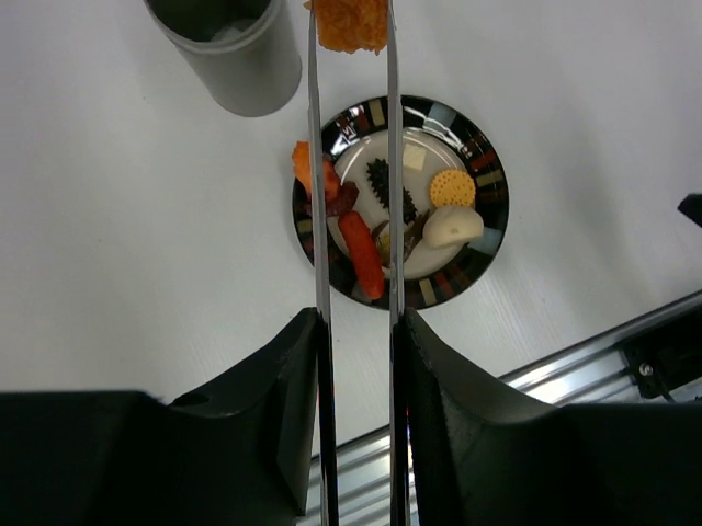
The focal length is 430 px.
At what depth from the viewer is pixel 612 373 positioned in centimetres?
47.4

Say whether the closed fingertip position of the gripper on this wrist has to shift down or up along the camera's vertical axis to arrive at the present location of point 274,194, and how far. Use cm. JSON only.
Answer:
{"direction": "up", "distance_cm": 9.4}

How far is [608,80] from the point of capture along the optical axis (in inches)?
18.70

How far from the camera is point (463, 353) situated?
1.539 feet

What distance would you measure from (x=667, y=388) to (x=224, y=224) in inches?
20.11

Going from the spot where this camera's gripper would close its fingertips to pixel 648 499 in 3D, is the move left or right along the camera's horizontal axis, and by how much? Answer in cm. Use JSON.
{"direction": "right", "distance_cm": 1.9}

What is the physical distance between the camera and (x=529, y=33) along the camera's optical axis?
0.472m

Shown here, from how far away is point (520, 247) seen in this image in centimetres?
47.1

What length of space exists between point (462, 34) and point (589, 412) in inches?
20.46

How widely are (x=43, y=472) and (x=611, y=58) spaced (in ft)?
1.950

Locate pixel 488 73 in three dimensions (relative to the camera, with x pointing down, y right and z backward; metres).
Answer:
(-0.210, 0.146, -0.471)

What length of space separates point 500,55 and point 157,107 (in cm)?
38.1

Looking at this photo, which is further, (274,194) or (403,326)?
(274,194)

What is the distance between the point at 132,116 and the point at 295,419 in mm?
467

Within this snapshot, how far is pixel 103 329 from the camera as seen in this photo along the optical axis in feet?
1.499

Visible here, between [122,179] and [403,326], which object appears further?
[122,179]

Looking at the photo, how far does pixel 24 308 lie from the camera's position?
1.491 ft

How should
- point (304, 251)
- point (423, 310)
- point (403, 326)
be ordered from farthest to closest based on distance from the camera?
1. point (423, 310)
2. point (304, 251)
3. point (403, 326)

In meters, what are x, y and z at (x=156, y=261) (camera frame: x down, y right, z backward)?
(-0.003, -0.216, -0.459)

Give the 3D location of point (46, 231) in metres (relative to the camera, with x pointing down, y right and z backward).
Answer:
(-0.034, -0.333, -0.455)

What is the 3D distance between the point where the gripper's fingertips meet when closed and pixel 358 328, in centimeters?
32.0

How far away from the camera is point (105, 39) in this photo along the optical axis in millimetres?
458

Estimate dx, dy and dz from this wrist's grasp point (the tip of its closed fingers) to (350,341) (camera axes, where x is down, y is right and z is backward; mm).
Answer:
(65, -8, -316)

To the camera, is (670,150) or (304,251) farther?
(670,150)

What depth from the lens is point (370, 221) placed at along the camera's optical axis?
455mm

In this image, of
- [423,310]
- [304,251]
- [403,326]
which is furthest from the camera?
[423,310]

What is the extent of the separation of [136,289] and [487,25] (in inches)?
18.94
